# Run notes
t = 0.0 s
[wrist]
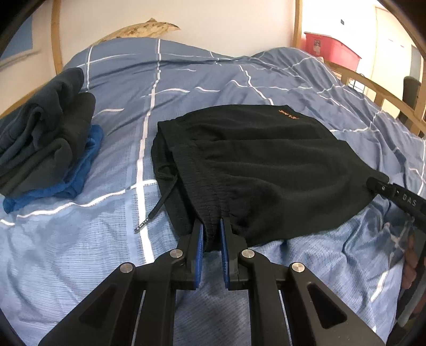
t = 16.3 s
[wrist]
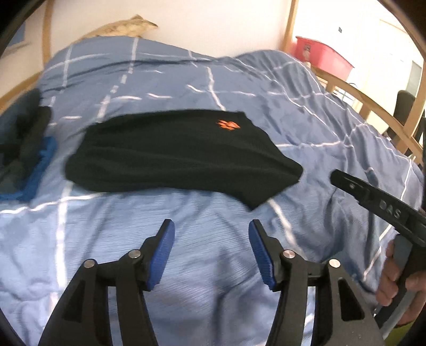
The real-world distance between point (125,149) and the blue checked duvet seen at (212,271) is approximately 19.9 cm.
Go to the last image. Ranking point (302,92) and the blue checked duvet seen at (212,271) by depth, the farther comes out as point (302,92).
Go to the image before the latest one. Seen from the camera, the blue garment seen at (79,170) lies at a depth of 17.3 cm.
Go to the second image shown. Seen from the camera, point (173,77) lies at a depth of 42.3 cm.
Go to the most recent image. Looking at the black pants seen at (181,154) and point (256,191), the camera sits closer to point (256,191).
